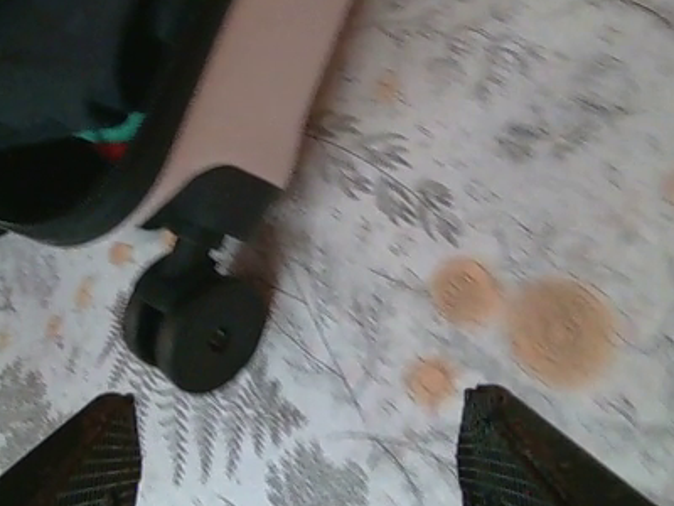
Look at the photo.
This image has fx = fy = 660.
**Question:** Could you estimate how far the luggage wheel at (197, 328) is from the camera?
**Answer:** That's 0.291 m.

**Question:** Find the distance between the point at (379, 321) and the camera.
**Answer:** Its depth is about 0.293 m.

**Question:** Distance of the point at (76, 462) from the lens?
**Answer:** Looks like 0.070 m.

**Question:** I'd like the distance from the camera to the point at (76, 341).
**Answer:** Somewhere near 0.411 m.

